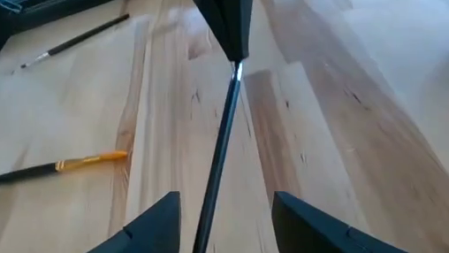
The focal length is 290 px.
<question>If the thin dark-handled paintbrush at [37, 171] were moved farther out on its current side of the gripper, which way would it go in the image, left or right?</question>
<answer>left</answer>
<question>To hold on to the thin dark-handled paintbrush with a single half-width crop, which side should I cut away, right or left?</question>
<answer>right</answer>
